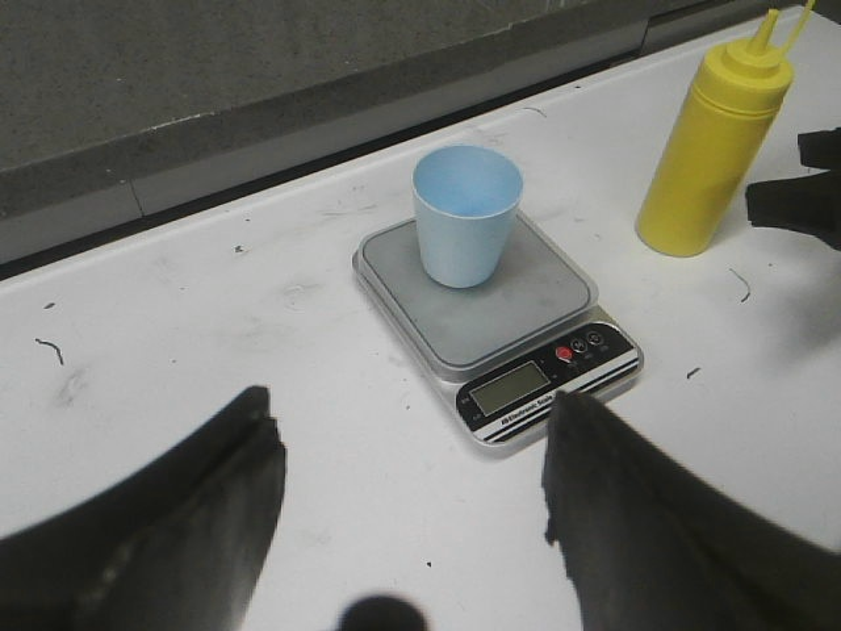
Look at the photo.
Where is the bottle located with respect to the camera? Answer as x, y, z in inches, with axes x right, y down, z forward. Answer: (8.6, -5.5, 17.3)
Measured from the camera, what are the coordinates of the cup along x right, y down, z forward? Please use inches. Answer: (1.2, -2.9, 18.1)
